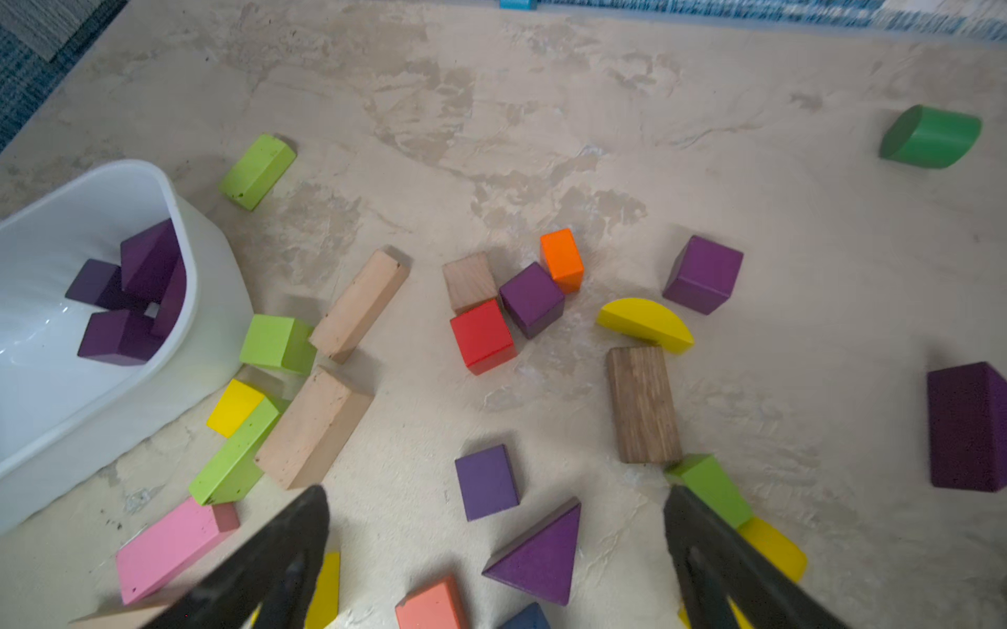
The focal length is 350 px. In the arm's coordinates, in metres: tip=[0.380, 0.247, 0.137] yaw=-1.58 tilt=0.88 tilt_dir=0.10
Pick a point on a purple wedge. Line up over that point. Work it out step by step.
Purple wedge: at (539, 556)
Going straight down, the gripper lands at: (525, 494)
Offset right in the picture ≈ 0.007 m
Offset up in the picture ≈ -0.024 m
Picture right, in the arm's axes = (cos(yaw), sin(yaw)) = (cos(-1.58), sin(-1.58)) = (-0.009, -1.000)
Picture up, in the arm's axes = (-sin(yaw), cos(yaw)) = (1.000, -0.009)
Move = offset right * picture right + offset up * picture up = 0.007 * (-0.009, -1.000) + (-0.024) * (1.000, -0.009) = (-0.024, -0.007) m
New position = tip + move = (0.380, 0.247) + (-0.024, -0.007) = (0.356, 0.240) m
Length of the move = sqrt((-0.024)^2 + (-0.007)^2) = 0.025 m
Lined up already (within 0.02 m)? 0.025 >= 0.02, so no
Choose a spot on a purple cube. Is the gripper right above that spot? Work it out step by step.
Purple cube: at (485, 483)
Going straight down, the gripper lands at: (525, 494)
Offset right in the picture ≈ -0.021 m
Offset up in the picture ≈ 0.005 m
Picture right, in the arm's axes = (cos(yaw), sin(yaw)) = (cos(-1.58), sin(-1.58)) = (-0.009, -1.000)
Picture up, in the arm's axes = (-sin(yaw), cos(yaw)) = (1.000, -0.009)
Move = offset right * picture right + offset up * picture up = -0.021 * (-0.009, -1.000) + 0.005 * (1.000, -0.009) = (0.005, 0.021) m
New position = tip + move = (0.380, 0.247) + (0.005, 0.021) = (0.385, 0.268) m
Length of the move = sqrt(0.005^2 + 0.021^2) = 0.022 m
Lined up (within 0.02 m)? 0.022 >= 0.02, so no
